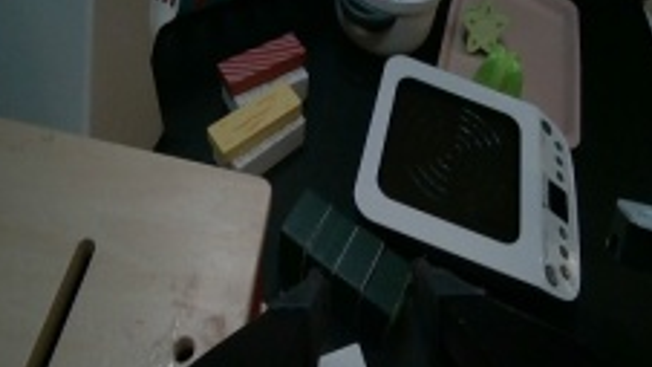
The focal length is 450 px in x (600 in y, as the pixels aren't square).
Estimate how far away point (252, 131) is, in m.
0.373
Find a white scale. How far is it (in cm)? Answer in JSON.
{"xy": [457, 166], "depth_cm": 38.5}
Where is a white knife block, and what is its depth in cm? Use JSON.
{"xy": [67, 36], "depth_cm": 28.6}
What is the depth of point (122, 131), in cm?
33.4
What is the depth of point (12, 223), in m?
0.211
